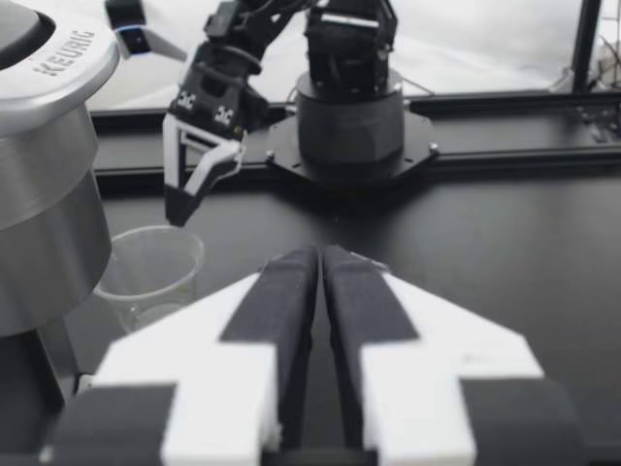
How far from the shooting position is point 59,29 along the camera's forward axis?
0.778 feet

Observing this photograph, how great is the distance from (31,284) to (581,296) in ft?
1.414

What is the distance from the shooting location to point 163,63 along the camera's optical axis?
908 mm

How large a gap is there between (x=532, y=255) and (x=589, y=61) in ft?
1.217

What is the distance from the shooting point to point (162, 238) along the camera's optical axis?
52.6 cm

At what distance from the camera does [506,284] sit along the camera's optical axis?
1.754 feet

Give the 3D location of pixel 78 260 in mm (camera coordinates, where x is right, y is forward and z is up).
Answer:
(-105, 257, -13)

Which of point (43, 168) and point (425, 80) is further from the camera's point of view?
point (425, 80)

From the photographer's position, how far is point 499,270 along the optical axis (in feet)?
1.807

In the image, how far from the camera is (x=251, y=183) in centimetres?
69.0

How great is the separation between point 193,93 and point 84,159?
0.234 meters

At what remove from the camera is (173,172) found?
1.555 ft

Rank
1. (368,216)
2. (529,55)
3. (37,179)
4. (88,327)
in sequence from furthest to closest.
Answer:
(529,55), (368,216), (88,327), (37,179)

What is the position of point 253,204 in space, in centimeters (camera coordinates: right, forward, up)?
(-8.0, 65.5, 2.7)

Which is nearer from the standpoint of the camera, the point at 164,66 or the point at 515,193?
the point at 515,193

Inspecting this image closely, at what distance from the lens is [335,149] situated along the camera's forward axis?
66.2 centimetres

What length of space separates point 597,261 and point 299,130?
1.101ft

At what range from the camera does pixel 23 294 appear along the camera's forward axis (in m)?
0.239

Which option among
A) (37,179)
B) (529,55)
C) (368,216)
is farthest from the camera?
(529,55)

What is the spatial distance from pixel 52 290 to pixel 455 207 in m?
0.454

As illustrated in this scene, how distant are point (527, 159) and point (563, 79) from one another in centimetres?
20.9

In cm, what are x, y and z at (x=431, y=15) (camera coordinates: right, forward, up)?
(14.8, 90.5, 31.4)
